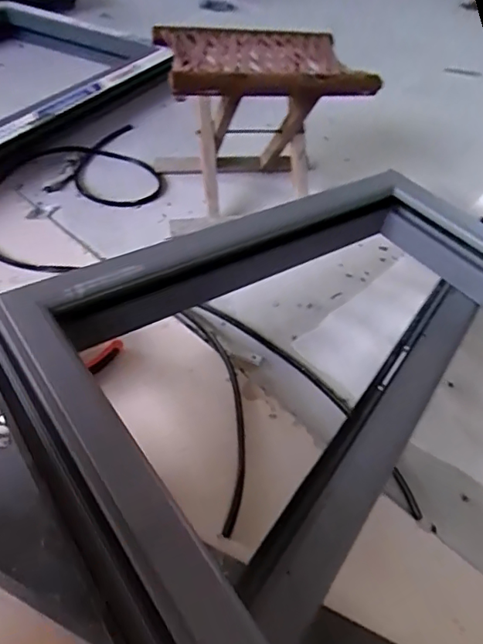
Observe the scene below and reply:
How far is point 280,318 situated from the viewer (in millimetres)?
816

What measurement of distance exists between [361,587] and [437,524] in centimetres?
12.2

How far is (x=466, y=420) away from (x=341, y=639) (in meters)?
0.356

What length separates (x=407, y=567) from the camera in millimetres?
539

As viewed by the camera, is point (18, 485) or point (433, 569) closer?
point (18, 485)

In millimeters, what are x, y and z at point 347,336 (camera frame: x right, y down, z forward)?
(150, 21, 755)

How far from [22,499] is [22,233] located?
20.90 inches

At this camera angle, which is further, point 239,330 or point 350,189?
point 239,330

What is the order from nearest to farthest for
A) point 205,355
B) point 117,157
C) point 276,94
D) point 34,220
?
1. point 205,355
2. point 276,94
3. point 34,220
4. point 117,157

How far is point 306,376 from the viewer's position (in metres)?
0.680

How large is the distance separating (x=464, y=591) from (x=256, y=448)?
253 mm

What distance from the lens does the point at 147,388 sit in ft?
2.155

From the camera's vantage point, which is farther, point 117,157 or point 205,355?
point 117,157

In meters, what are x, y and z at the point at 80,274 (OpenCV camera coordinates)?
(-0.150, -0.045, 0.495)

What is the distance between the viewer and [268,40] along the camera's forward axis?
0.871m

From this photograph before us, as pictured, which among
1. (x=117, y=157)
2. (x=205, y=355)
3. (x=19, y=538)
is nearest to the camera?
(x=19, y=538)

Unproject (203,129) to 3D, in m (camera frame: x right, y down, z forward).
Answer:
(-0.063, -0.319, 0.880)

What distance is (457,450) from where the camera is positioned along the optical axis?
2.128 ft

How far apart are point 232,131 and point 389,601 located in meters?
0.714

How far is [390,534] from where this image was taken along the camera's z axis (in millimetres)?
556

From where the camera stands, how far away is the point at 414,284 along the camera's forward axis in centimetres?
86.2

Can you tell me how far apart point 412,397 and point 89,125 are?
92.8 cm

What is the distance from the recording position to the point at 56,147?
1.037 metres
